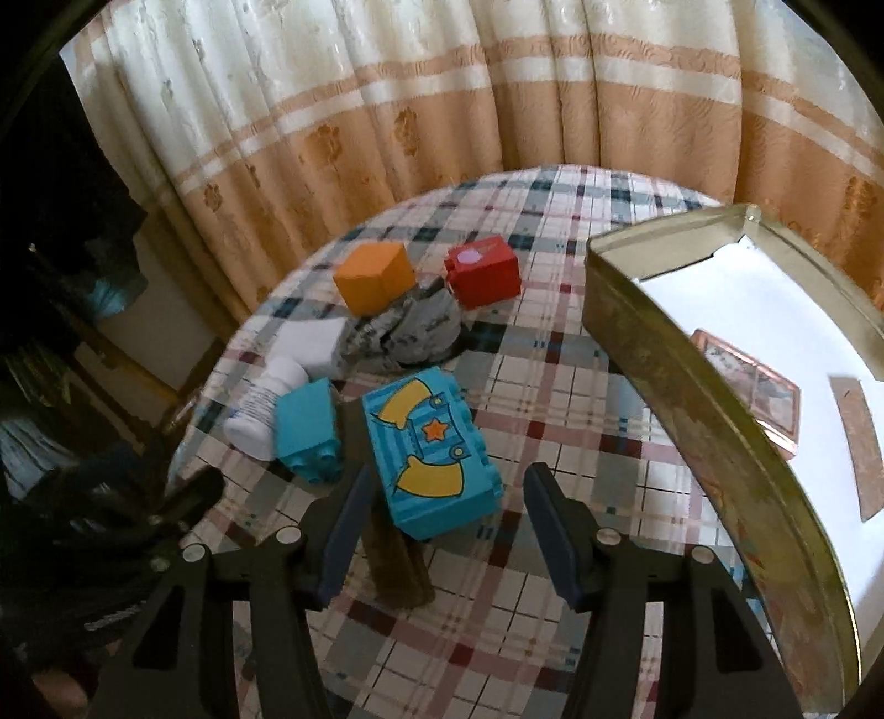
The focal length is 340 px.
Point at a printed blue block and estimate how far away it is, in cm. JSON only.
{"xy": [431, 448], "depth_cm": 13.0}
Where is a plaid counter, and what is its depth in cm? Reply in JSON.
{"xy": [553, 421], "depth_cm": 15.9}
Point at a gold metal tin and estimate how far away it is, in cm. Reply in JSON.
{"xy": [652, 354], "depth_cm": 13.1}
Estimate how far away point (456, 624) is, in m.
0.11
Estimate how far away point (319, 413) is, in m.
0.15
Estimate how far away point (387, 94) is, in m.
0.34
